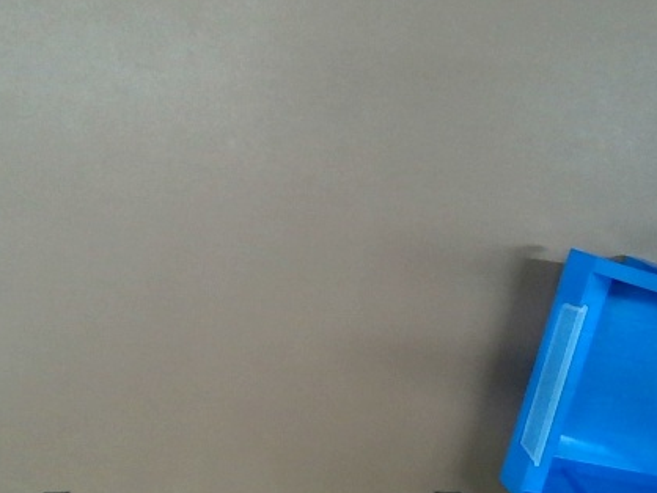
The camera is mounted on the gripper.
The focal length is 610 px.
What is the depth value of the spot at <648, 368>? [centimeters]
62.3 centimeters
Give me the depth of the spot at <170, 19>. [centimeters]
57.8 centimeters
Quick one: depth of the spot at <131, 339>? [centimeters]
62.4 centimeters
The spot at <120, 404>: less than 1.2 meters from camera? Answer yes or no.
yes
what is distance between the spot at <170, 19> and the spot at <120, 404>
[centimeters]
39.3 centimeters
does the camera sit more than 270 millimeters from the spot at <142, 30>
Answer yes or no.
yes
